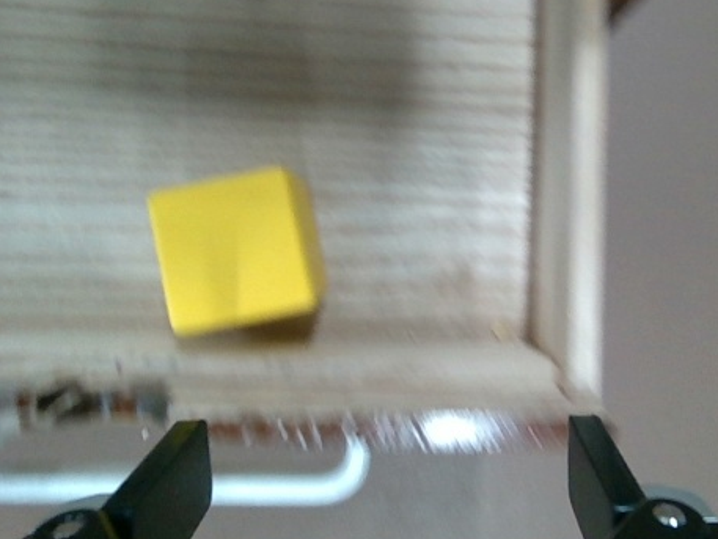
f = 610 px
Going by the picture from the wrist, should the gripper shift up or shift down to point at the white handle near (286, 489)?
In the picture, down.
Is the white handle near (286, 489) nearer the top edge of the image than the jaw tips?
No.
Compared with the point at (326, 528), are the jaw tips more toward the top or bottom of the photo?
The jaw tips are closer to the top edge than the point at (326, 528).
